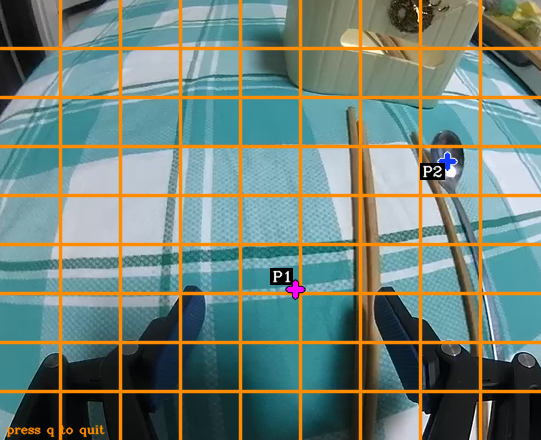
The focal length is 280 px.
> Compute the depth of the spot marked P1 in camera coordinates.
13.7 cm
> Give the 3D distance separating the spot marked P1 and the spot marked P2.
14.7 cm
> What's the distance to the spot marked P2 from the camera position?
17.7 cm
